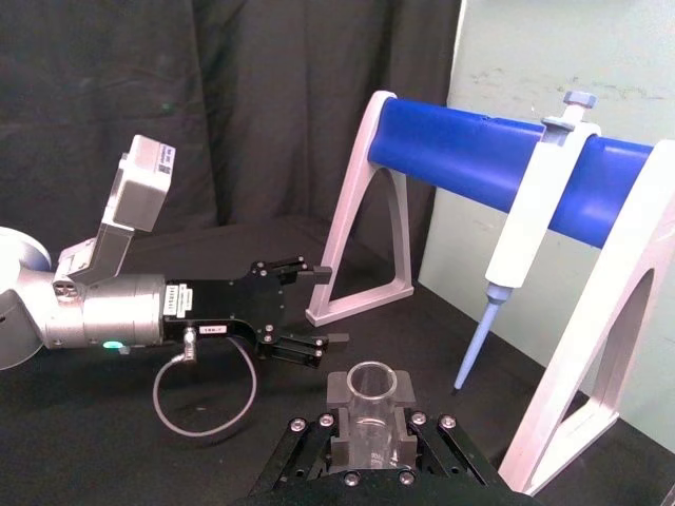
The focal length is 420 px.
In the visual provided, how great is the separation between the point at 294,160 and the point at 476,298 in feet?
1.66

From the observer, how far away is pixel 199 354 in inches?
18.02

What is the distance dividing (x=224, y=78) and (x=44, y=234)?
1.251 ft

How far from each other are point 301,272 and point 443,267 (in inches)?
26.59

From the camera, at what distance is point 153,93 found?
633 millimetres

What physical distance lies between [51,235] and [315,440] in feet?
2.30

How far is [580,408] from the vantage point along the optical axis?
1.393ft

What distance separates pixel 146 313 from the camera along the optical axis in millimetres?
316

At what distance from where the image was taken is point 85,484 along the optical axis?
0.33 metres

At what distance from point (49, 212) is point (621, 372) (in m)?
0.77

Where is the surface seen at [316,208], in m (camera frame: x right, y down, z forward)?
(-0.041, -0.097, 0.880)

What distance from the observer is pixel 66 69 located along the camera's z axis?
57.2 cm

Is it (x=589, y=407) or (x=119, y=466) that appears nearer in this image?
(x=119, y=466)

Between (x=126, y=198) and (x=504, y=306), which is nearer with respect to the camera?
(x=126, y=198)

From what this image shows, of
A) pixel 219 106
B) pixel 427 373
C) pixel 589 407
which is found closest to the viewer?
pixel 589 407

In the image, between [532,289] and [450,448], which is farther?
[532,289]

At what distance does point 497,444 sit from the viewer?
39.1 centimetres

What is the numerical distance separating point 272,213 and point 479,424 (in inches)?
22.32

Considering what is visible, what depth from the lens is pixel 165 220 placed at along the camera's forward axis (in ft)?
2.40

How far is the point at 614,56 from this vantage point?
0.61m

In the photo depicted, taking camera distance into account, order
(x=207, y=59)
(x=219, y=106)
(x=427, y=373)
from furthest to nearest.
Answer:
1. (x=219, y=106)
2. (x=207, y=59)
3. (x=427, y=373)

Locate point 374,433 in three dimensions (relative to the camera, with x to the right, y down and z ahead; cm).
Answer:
(1.3, 6.1, 14.0)

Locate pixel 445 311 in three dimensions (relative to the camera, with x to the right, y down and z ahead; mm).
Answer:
(151, 80, 574)
